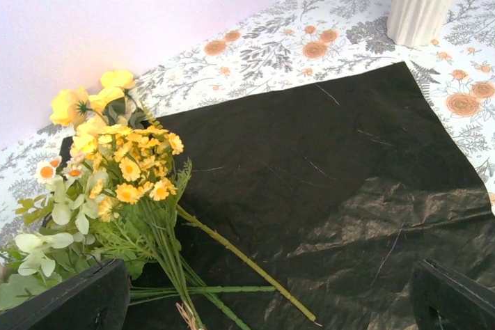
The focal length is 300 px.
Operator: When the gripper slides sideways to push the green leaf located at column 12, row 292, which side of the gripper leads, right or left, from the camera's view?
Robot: left
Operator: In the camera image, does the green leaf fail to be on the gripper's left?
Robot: no
